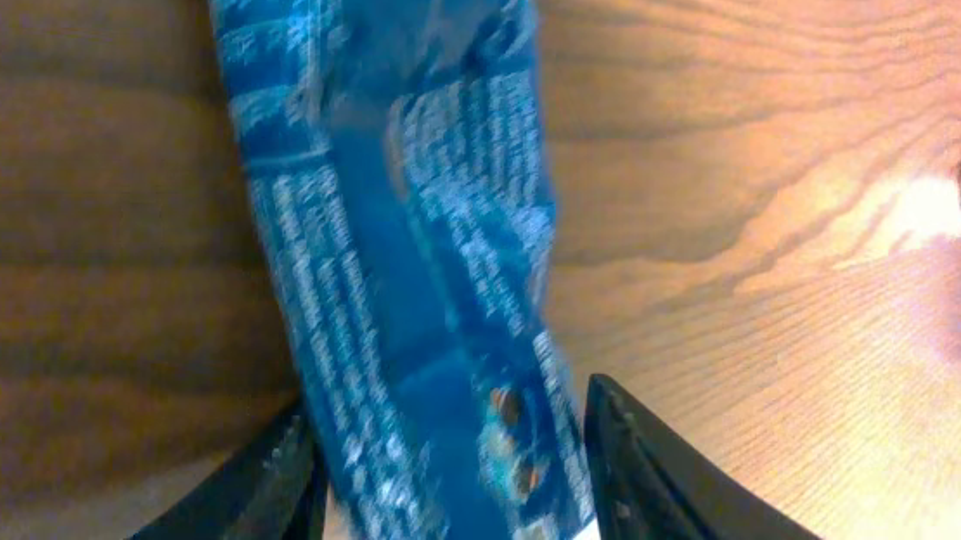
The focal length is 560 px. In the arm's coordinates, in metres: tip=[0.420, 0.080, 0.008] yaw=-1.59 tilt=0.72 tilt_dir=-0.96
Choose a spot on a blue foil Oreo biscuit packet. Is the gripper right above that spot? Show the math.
Blue foil Oreo biscuit packet: pixel (373, 14)
Spot straight below the gripper: (438, 432)
Error right in the image: about -0.015 m
Error up in the image: about 0.066 m
Image right, in the arm's axes = (cos(yaw), sin(yaw)) = (cos(-1.59), sin(-1.59)) = (-0.019, -1.000)
Image up, in the arm's axes = (-sin(yaw), cos(yaw)) = (1.000, -0.019)
Move = error right * image right + error up * image up = -0.015 * (-0.019, -1.000) + 0.066 * (1.000, -0.019) = (0.066, 0.014) m
New position = tip + move = (0.420, 0.080) + (0.066, 0.014) = (0.486, 0.094) m
Distance to move = sqrt(0.066^2 + 0.014^2) = 0.067 m
Lined up (within 0.02 m)? 0.067 >= 0.02, so no
